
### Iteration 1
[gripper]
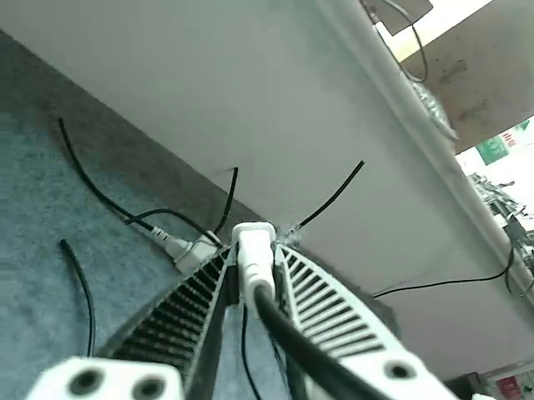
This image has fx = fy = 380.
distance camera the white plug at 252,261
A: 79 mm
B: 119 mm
B
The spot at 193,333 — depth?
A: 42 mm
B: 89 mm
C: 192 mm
B
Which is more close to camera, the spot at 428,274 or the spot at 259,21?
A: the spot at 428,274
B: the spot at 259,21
B

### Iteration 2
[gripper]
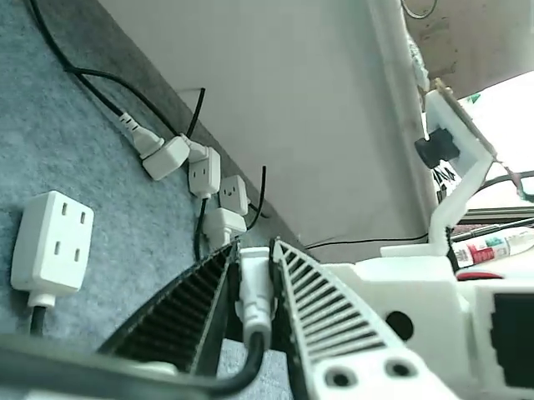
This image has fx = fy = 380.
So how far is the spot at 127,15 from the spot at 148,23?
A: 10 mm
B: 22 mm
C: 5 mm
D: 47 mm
B
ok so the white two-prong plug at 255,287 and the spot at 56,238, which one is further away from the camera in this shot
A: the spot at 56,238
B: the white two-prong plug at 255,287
A
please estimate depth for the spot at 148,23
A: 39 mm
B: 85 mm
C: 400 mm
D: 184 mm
C
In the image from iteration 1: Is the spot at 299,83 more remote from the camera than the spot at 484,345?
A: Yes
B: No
B
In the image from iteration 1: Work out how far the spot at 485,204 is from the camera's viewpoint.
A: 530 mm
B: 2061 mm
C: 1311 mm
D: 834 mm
A

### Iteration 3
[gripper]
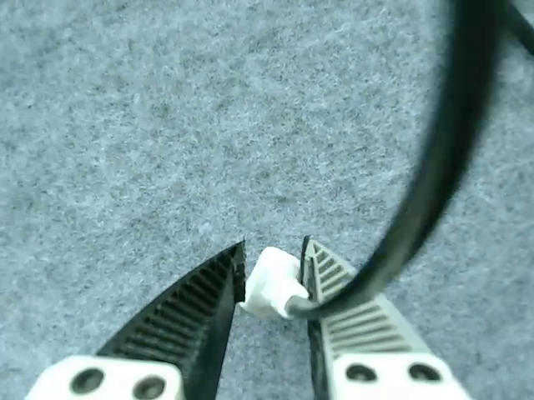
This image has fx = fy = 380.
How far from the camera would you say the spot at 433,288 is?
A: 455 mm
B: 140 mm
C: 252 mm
B
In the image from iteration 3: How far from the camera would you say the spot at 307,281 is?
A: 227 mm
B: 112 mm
B

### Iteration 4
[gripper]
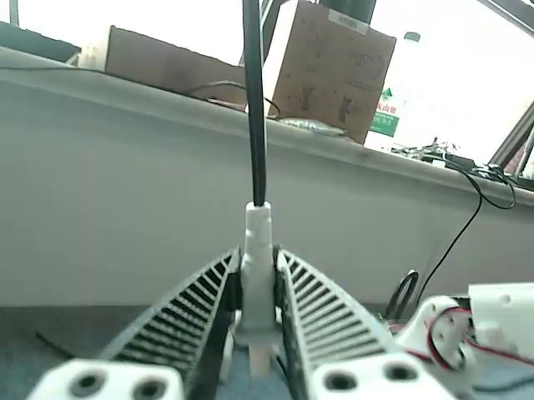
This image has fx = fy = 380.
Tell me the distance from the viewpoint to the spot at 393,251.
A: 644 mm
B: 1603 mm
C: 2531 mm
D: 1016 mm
A
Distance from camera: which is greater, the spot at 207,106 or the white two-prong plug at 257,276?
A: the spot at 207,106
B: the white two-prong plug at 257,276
A
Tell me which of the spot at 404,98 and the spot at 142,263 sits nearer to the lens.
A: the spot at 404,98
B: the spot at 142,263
B
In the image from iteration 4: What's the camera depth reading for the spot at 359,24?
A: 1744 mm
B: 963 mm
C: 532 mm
C
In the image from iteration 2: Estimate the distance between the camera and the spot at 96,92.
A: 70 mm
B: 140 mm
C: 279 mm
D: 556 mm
C
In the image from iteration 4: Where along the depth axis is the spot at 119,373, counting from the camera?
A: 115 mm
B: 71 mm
B
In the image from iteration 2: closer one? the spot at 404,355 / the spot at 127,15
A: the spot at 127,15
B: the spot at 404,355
B
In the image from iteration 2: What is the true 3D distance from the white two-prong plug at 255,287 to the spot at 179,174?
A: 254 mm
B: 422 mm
A
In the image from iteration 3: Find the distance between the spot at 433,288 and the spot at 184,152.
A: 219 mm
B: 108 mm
B
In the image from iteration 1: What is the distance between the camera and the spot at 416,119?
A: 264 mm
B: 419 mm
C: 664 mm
B
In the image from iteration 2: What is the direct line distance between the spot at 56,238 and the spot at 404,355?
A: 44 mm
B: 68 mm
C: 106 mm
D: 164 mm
D
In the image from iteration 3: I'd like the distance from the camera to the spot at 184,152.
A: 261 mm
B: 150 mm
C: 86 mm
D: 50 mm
B
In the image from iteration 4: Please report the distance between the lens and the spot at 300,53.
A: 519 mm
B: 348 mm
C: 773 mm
A
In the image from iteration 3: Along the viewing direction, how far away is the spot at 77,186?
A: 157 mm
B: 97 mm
A
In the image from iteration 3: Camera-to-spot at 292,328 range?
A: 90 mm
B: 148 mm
B
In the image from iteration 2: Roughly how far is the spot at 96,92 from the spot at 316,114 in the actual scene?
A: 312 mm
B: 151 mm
A
